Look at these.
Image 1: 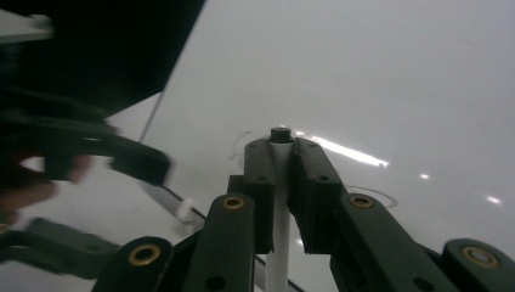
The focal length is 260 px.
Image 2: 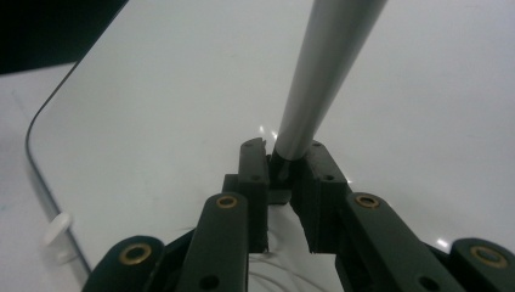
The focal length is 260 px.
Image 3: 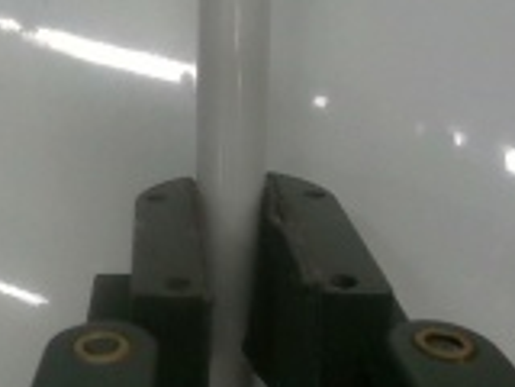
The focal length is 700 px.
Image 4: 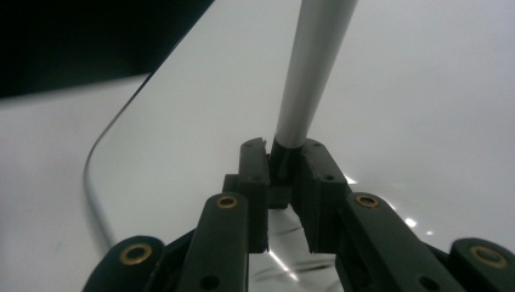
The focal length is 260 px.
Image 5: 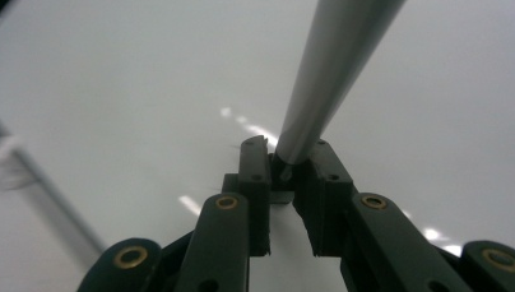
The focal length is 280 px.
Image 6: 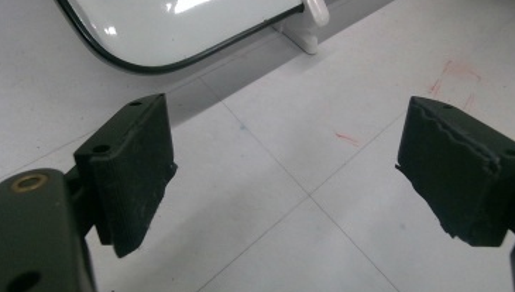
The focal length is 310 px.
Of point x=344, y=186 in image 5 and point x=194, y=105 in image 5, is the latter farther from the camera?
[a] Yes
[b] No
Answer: [a]
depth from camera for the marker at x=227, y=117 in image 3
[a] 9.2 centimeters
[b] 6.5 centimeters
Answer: [a]
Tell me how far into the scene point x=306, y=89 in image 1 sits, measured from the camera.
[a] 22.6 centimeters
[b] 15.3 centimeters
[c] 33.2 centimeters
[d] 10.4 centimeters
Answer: [a]
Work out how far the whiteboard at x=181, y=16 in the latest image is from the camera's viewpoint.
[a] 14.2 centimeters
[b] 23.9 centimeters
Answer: [a]
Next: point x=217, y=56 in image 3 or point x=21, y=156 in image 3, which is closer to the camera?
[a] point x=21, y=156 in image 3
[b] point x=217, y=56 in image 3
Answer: [b]
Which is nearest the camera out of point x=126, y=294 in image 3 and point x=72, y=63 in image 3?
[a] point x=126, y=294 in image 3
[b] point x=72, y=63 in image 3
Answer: [a]
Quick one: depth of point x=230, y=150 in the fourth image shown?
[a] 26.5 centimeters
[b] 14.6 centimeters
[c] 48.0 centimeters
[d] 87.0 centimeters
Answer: [b]
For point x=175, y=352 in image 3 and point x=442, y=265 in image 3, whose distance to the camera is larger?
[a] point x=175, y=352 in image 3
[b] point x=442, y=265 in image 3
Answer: [b]
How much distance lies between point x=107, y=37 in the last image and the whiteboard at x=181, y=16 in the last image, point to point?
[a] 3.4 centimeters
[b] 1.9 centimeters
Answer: [a]
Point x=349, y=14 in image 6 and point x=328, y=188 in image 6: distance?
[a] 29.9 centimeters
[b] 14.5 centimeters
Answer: [b]
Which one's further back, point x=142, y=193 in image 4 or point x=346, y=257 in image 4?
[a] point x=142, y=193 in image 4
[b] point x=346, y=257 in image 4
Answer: [a]
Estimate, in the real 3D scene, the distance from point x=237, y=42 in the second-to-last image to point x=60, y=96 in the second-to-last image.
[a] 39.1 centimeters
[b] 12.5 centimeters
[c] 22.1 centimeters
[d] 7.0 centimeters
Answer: [b]
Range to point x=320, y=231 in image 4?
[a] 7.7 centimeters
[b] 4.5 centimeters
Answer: [a]
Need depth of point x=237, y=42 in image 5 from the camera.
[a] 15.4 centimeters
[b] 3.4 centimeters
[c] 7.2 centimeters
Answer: [a]
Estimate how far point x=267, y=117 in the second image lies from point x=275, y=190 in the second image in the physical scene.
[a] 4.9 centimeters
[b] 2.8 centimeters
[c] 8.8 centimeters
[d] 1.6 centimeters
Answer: [a]
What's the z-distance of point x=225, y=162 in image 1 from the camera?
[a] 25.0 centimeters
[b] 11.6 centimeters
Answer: [a]
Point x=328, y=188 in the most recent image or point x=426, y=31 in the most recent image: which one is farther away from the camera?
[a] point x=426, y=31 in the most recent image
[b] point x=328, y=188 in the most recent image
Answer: [a]
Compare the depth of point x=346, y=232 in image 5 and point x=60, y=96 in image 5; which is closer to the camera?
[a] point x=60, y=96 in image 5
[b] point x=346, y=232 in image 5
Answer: [b]
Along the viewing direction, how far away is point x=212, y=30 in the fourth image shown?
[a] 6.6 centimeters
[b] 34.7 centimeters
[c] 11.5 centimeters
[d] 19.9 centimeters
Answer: [d]
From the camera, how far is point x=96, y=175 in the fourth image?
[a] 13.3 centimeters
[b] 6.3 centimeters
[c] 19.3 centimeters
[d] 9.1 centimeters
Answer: [c]
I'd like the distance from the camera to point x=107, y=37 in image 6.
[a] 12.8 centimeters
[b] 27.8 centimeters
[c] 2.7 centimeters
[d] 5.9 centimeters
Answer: [a]
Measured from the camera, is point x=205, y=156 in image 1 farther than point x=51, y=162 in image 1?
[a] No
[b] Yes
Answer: [b]
